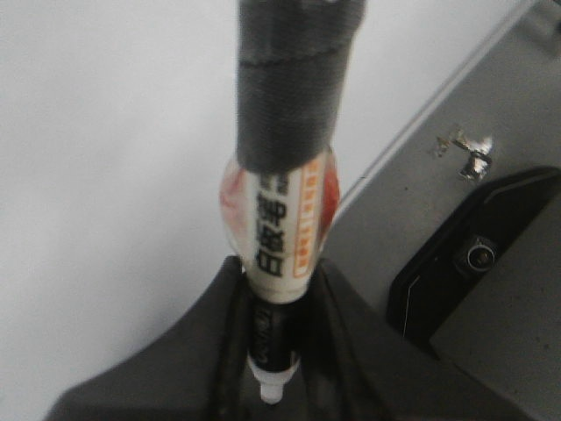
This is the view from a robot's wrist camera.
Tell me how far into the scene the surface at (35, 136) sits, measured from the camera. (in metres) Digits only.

0.209

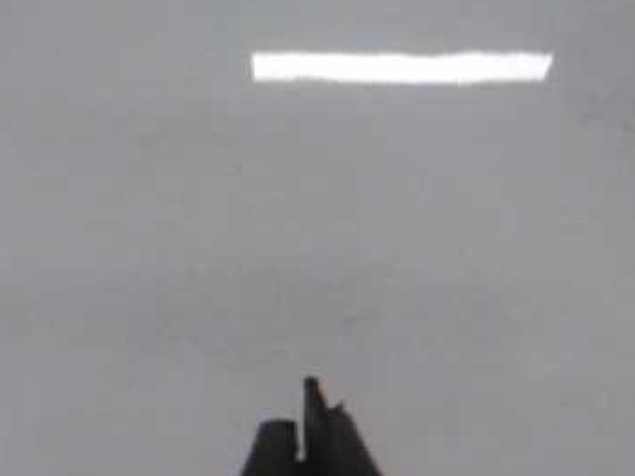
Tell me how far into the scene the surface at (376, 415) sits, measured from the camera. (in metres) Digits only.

0.387

